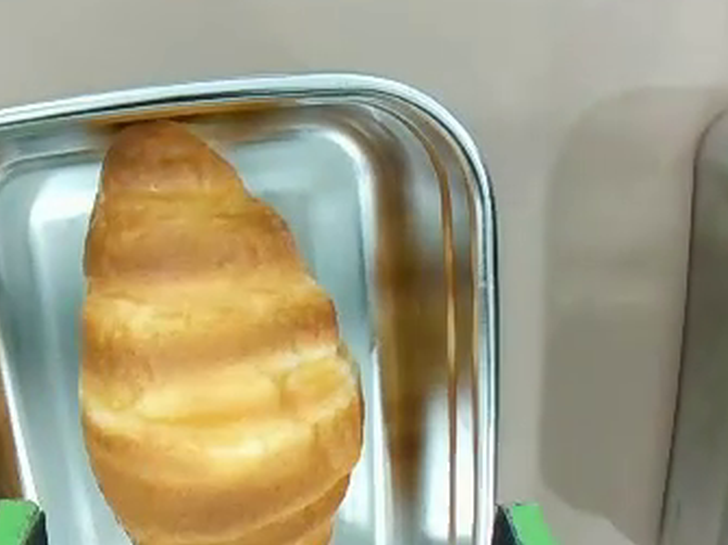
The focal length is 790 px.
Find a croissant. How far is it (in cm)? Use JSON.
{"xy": [220, 411], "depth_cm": 16.6}
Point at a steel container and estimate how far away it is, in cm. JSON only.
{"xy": [470, 324], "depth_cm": 16.7}
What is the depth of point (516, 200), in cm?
21.2
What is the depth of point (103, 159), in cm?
19.0
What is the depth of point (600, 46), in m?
0.202
